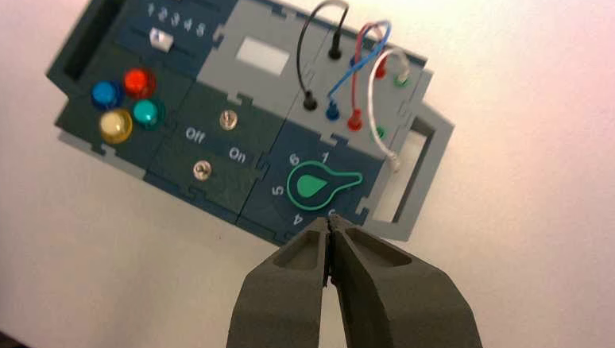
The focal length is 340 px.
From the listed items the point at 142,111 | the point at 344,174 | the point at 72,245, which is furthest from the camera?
the point at 72,245

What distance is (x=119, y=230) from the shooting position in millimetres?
399

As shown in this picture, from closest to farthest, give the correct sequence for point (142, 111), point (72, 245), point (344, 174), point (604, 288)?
1. point (344, 174)
2. point (142, 111)
3. point (604, 288)
4. point (72, 245)

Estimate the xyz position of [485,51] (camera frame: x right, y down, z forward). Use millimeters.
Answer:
(217, -149, 405)

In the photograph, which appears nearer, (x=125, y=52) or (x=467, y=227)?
(x=125, y=52)

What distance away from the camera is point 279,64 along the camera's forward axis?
326 mm

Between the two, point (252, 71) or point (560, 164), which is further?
point (560, 164)

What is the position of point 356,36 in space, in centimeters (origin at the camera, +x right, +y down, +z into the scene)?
(4.7, -13.4, 32.6)

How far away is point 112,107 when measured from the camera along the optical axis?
1.074 feet

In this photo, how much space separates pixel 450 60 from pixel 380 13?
4.14 inches

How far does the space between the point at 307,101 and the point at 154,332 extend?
30.7cm

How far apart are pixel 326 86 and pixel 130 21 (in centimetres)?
21.3

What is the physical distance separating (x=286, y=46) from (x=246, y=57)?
1.59 inches

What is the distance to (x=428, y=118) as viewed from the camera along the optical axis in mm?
310

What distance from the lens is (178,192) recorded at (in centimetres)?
31.2

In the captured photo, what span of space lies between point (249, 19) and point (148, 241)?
273 mm

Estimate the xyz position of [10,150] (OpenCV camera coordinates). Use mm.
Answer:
(-375, -30, 423)

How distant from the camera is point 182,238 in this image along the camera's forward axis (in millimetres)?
393

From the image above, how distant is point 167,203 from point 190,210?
0.098ft

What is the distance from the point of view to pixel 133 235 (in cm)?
39.7

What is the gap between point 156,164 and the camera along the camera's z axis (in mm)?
317

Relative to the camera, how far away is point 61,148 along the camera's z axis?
1.374 feet

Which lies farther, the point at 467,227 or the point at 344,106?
the point at 467,227
